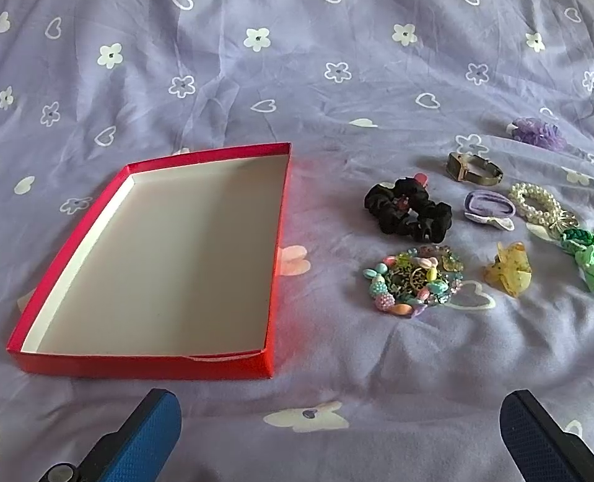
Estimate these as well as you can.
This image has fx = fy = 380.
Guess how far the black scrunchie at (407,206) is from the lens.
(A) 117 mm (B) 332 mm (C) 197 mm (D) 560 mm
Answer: B
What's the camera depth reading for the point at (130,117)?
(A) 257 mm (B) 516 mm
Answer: B
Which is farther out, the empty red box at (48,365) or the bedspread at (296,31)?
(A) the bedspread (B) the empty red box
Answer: A
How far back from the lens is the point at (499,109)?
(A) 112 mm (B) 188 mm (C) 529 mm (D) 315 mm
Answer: C
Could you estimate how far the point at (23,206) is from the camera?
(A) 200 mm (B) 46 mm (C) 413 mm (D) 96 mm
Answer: C
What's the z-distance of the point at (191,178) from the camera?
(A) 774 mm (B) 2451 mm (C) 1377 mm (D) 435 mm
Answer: D
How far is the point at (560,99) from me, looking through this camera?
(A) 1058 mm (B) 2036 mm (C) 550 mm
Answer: C
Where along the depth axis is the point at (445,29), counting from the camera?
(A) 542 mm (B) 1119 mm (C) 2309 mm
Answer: A
